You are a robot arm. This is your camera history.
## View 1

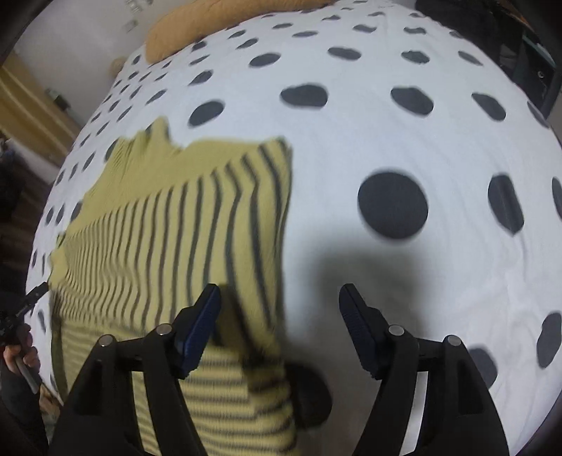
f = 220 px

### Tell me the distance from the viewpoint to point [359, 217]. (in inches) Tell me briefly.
That's 6.5 inches.

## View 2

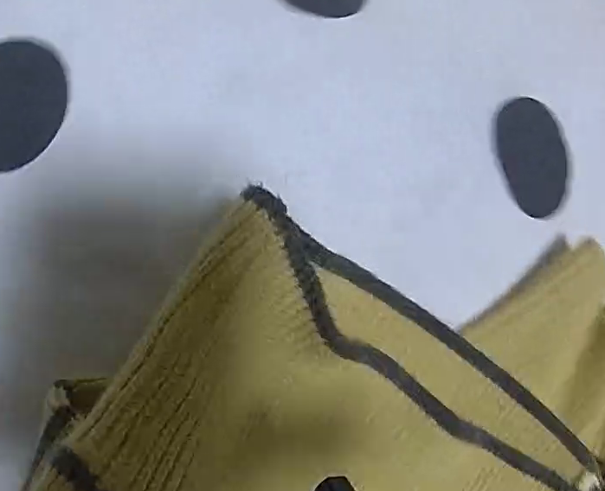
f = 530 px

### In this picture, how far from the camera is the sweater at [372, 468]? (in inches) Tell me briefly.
Looks like 7.6 inches.

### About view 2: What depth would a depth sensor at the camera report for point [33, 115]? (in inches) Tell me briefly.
I'd estimate 7.4 inches.

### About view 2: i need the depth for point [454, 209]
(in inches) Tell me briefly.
Somewhere near 9.1 inches.

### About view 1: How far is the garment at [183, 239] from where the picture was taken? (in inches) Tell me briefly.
Maybe 7.0 inches.

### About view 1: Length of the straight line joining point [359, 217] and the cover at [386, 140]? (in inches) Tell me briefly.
About 3.7 inches.

